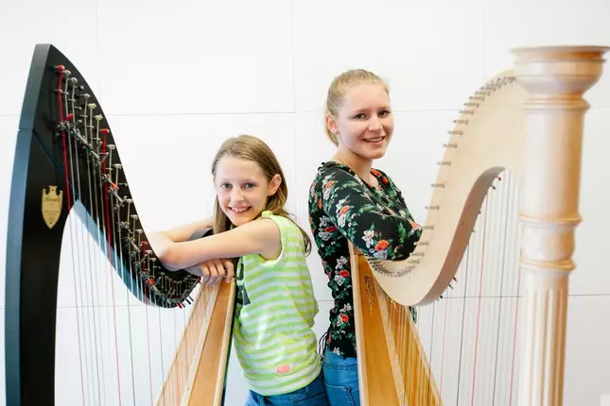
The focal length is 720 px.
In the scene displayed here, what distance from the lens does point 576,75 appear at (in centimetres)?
66

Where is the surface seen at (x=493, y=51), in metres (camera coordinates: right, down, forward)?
(0.63, -0.51, 2.42)

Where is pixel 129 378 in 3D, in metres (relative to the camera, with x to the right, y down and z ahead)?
(-0.61, 0.61, 2.46)

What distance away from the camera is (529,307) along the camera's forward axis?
0.71 m

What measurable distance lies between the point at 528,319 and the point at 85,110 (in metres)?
0.68

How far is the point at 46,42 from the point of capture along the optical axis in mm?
2376

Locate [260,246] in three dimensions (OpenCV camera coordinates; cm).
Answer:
(-11, 11, 179)

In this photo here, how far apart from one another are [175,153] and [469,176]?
174cm

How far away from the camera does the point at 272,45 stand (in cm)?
240

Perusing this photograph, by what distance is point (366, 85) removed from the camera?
1835mm

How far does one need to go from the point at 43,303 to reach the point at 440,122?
5.94 feet

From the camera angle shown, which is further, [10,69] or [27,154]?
[10,69]

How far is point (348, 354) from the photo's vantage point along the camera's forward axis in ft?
6.00

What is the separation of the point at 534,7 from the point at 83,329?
71.2 inches

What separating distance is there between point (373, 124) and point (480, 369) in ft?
3.90

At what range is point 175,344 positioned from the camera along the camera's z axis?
8.22 ft

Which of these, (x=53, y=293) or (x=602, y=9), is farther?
(x=602, y=9)

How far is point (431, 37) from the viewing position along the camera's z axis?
241 cm

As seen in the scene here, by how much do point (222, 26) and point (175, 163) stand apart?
0.49 meters

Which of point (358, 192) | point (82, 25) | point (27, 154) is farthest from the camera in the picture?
point (82, 25)

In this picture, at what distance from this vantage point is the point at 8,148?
241 centimetres

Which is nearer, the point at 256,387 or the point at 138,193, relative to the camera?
the point at 256,387

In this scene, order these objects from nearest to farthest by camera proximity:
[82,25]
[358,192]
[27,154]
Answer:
[27,154] < [358,192] < [82,25]
